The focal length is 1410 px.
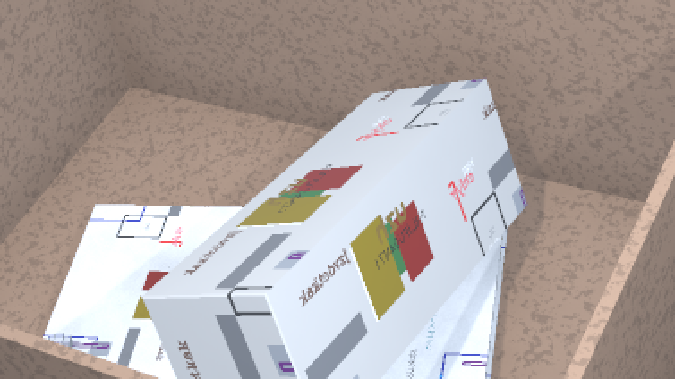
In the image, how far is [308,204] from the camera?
2.108 feet

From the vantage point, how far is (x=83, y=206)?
32.87 inches

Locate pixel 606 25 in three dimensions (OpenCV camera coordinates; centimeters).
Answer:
(12.9, -7.9, 69.1)

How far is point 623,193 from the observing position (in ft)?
2.523

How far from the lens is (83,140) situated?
87.4cm

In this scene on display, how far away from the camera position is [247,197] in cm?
81.8

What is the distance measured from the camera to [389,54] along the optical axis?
0.775 meters

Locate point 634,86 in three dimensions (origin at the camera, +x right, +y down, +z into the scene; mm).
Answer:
(147, -51, 711)

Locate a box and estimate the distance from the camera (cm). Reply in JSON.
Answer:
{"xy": [342, 256], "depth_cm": 61.2}

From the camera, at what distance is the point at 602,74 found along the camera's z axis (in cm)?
71.5

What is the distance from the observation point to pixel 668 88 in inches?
27.62
